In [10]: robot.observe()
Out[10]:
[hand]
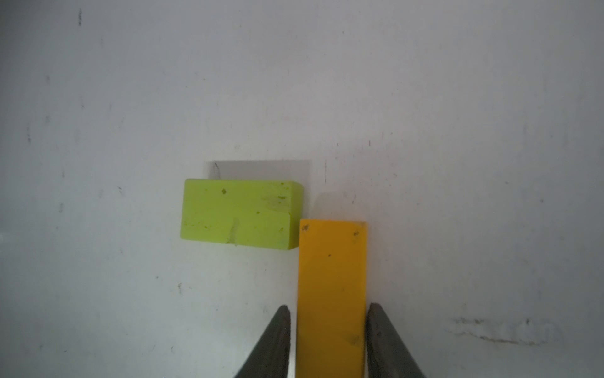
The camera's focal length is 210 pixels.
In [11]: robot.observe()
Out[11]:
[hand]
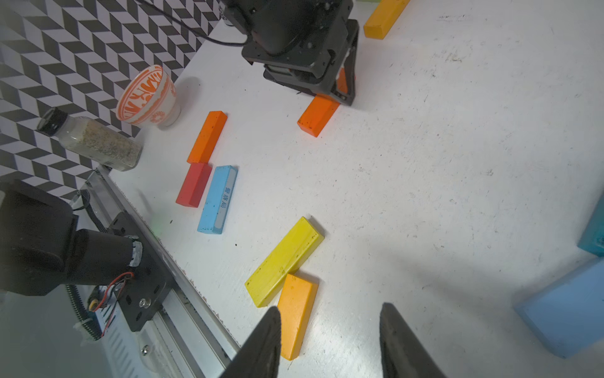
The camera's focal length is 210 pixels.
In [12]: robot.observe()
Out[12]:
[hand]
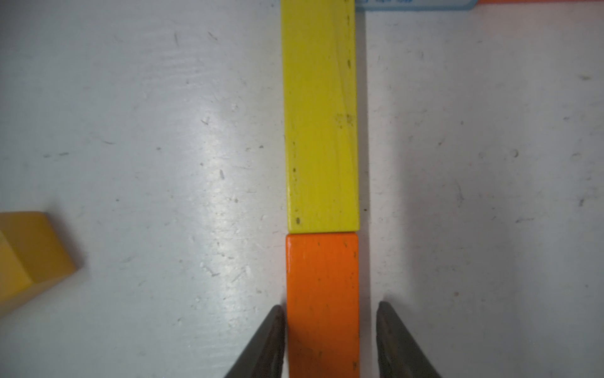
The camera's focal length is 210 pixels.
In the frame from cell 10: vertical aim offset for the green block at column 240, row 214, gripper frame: Up by 4 cm
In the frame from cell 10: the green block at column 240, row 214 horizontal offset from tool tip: Left by 4 cm
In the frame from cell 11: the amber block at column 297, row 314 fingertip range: 10 cm
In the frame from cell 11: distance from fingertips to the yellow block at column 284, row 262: 11 cm
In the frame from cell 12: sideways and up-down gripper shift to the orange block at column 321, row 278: Left by 0 cm / up by 2 cm
